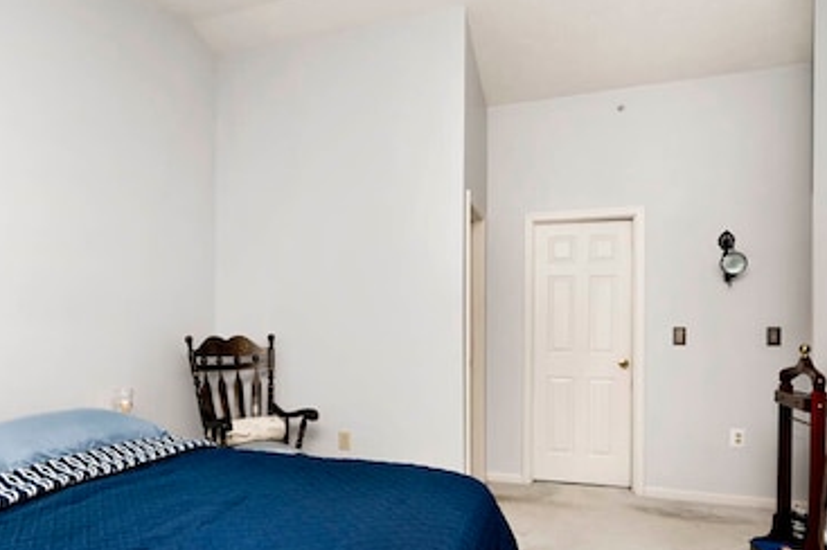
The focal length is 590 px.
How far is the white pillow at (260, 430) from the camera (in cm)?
334.4
